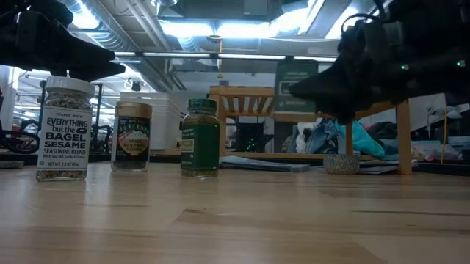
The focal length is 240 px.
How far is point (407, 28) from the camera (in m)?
0.307
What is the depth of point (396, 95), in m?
0.301
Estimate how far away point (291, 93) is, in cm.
32.3
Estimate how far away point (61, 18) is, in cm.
38.3
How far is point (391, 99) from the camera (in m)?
0.308
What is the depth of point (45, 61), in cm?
31.6
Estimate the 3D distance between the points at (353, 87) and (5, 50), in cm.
48.0
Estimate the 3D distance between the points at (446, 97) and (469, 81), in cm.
3.6
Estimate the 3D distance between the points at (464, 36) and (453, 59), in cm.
4.7
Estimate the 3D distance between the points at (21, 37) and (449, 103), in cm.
54.7
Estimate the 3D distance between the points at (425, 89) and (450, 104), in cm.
5.4
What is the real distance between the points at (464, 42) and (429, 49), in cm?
4.2
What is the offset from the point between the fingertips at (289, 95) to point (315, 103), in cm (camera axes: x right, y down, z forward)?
3.8, 1.0, 0.5
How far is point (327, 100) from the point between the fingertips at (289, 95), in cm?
5.7
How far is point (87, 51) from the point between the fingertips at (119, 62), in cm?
5.9
